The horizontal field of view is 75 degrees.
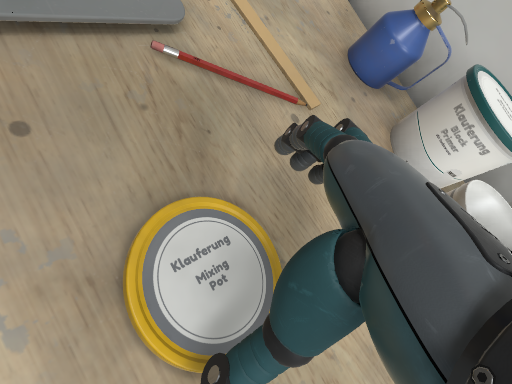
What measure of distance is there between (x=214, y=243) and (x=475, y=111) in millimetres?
325

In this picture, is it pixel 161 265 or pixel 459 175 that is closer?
pixel 161 265

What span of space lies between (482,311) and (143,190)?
0.20 m

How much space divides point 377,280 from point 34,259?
0.18 m

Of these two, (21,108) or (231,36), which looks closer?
(21,108)

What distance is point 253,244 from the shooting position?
0.25 metres

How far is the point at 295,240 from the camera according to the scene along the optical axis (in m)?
0.29

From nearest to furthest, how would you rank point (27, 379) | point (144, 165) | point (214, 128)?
point (27, 379), point (144, 165), point (214, 128)

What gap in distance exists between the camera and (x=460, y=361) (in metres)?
0.06

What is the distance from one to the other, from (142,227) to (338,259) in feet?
0.49

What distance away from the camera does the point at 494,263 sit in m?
0.08

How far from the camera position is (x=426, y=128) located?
0.41 m

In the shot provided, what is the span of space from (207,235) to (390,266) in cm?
16.7

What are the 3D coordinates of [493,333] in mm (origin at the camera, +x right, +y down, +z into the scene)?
(44, 26, 61)

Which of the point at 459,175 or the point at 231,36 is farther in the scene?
the point at 459,175

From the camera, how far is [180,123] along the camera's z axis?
269 millimetres

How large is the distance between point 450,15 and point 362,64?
162 millimetres

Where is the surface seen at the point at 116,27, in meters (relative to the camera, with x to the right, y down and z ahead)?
(-0.115, -0.135, 0.272)

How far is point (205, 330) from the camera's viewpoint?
0.21 meters

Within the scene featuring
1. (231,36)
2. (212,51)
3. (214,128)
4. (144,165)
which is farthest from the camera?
(231,36)

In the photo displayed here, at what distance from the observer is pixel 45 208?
0.19 meters

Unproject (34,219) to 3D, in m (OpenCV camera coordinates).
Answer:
(-0.124, 0.015, 0.186)

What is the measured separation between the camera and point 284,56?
38.5 centimetres
